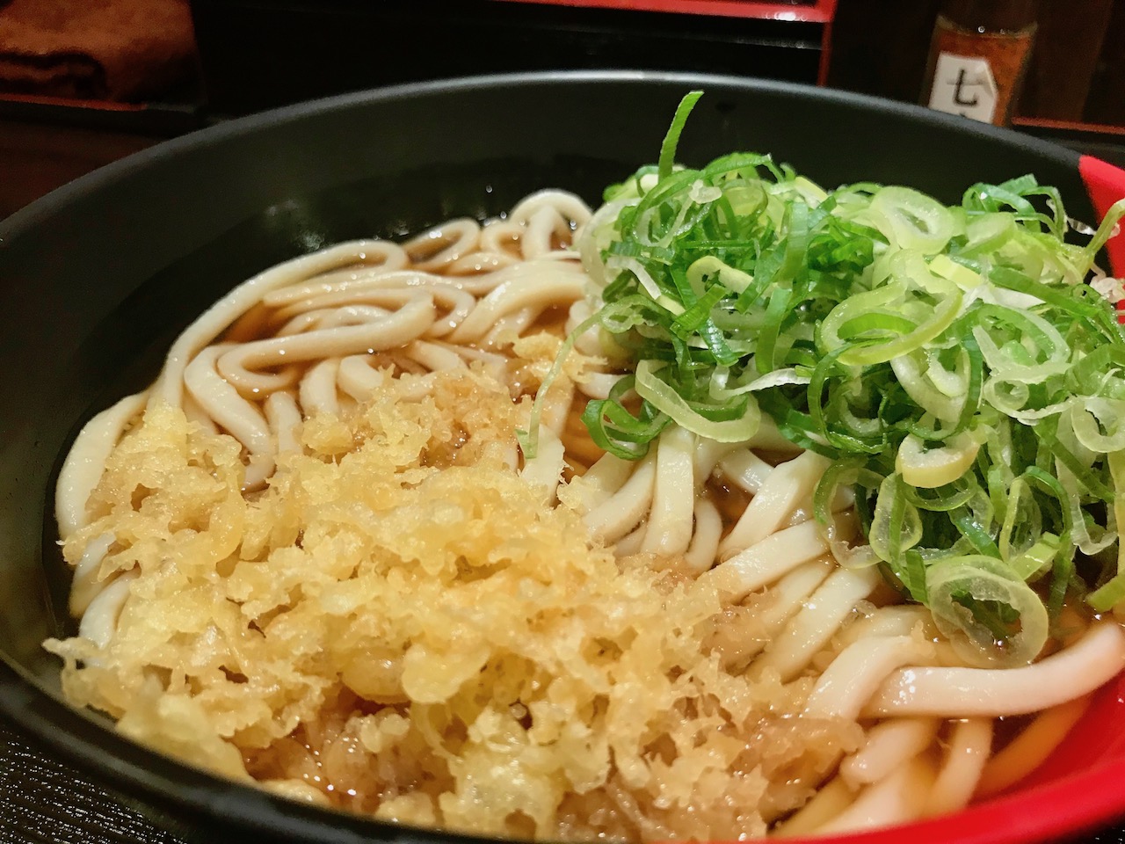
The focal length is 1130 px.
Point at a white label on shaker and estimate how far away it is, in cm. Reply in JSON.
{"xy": [964, 87], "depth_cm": 37.4}
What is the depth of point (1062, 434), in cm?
24.3
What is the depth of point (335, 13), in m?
0.394
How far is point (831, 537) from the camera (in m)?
0.255
